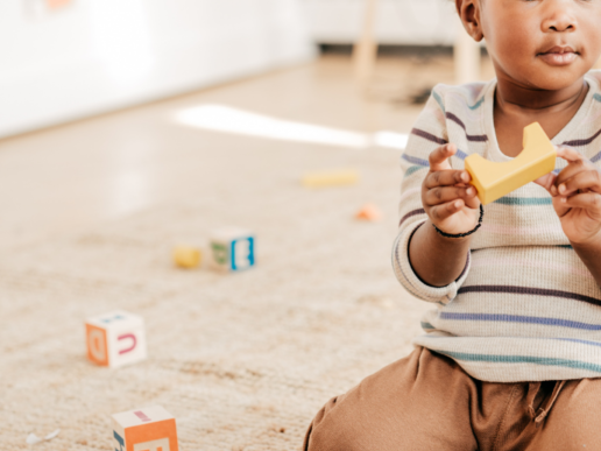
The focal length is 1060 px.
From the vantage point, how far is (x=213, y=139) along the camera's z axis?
2.23m

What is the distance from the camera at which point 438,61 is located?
292cm

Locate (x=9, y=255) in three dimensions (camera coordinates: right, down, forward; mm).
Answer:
(-405, 42, 1513)

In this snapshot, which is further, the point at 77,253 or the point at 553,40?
the point at 77,253

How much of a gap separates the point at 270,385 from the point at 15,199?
3.19 feet

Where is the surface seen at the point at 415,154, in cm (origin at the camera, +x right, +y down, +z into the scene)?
(9, -6, 83)

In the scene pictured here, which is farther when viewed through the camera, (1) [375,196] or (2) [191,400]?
(1) [375,196]

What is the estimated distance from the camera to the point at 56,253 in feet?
4.93

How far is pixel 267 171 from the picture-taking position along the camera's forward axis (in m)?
1.89

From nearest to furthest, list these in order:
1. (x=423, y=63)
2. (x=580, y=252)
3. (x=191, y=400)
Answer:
(x=580, y=252) < (x=191, y=400) < (x=423, y=63)

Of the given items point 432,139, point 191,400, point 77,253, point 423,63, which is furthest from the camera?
point 423,63

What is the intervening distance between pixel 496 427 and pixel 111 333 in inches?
17.5

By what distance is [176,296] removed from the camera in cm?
129

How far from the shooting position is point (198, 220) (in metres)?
1.61

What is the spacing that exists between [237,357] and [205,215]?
0.57m

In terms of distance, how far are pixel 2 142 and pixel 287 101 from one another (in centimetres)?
66

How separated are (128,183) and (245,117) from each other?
1.90 ft

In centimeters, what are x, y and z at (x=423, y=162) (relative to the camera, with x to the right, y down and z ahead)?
(10, -5, 83)

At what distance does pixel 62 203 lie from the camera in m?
1.81

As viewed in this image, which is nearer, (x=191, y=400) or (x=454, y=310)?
(x=454, y=310)

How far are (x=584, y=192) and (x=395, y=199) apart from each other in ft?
3.18

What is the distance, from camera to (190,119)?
8.04ft

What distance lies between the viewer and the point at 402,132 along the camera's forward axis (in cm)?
212
